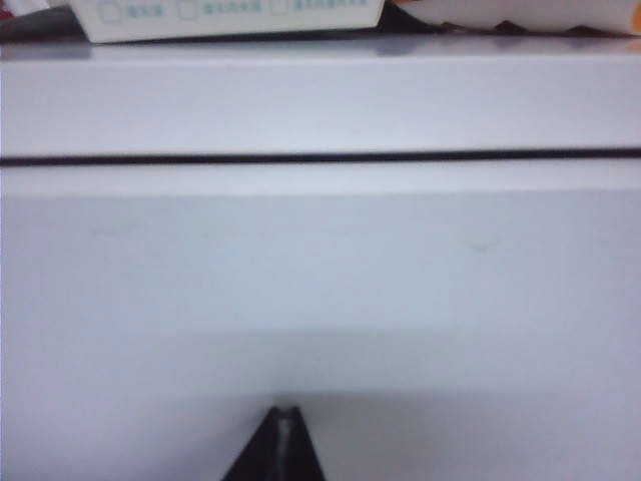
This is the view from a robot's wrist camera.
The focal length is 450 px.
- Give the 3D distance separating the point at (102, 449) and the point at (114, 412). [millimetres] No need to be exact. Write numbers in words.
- Nine millimetres.
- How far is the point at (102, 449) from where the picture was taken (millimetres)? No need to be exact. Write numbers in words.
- One hundred four millimetres.
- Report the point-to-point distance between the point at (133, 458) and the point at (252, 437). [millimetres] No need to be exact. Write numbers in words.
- Thirty-nine millimetres.
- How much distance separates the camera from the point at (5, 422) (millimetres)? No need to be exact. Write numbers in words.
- One hundred four millimetres.
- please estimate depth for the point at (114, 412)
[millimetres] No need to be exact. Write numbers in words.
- One hundred five millimetres.
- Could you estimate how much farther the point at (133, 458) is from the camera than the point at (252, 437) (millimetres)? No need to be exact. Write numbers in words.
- Twenty millimetres.
